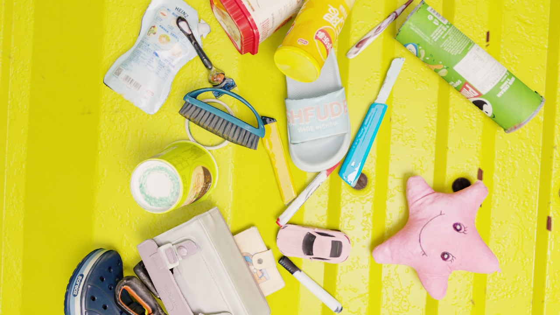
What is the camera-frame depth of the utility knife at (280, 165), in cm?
67.0
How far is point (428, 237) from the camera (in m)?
0.582
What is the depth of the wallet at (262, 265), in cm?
67.2
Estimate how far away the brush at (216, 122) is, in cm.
64.0
